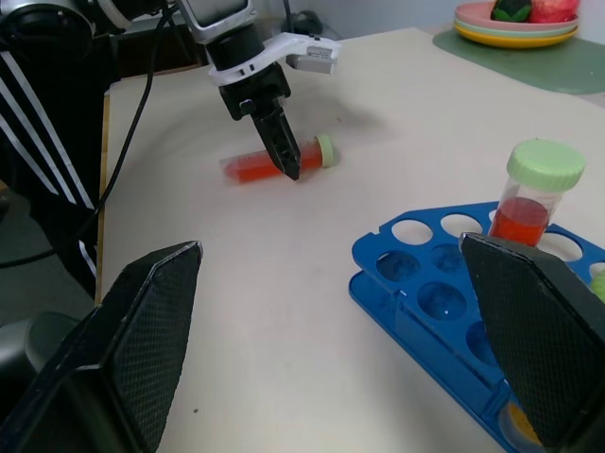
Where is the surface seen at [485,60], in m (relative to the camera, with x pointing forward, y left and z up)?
(0.601, -0.307, 0.268)

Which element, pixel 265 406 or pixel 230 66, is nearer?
pixel 265 406

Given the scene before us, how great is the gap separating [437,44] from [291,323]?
635mm

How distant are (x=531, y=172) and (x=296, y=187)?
22.4 centimetres

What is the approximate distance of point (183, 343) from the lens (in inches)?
3.33

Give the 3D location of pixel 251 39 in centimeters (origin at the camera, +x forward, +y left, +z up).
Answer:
(31.7, 4.0, 15.9)

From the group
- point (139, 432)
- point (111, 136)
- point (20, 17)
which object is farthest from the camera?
point (111, 136)

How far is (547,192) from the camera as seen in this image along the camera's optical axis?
0.19m

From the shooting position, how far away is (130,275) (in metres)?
0.07

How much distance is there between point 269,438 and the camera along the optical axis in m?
0.21

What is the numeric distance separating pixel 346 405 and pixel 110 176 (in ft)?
1.17

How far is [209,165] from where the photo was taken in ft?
1.36

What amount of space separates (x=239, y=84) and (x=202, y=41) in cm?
4.6

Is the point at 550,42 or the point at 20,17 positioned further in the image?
the point at 550,42

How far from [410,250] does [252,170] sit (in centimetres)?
19.3

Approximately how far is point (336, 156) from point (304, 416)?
273 mm

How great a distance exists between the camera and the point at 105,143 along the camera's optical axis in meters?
0.50

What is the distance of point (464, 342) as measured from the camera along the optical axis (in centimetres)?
19.5

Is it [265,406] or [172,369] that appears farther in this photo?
[265,406]

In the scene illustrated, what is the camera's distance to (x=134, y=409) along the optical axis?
0.201ft

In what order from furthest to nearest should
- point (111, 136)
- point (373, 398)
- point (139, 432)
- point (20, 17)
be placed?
1. point (111, 136)
2. point (20, 17)
3. point (373, 398)
4. point (139, 432)

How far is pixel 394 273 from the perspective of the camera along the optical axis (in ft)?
0.81

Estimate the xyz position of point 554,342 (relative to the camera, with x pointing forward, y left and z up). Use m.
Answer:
(0.065, -0.046, -0.021)
